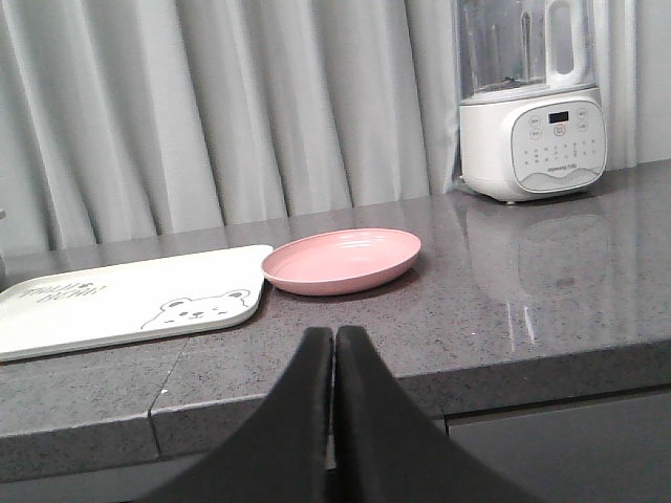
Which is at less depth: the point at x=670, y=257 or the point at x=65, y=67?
The point at x=670, y=257
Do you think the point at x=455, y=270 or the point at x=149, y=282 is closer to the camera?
The point at x=455, y=270
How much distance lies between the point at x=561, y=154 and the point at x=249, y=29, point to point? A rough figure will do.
572mm
